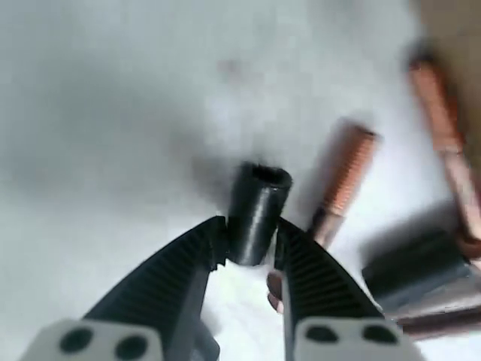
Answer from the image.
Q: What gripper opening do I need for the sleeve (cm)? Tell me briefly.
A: Looks like 2 cm.
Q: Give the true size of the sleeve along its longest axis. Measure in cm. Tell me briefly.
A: Best guess, 4 cm.
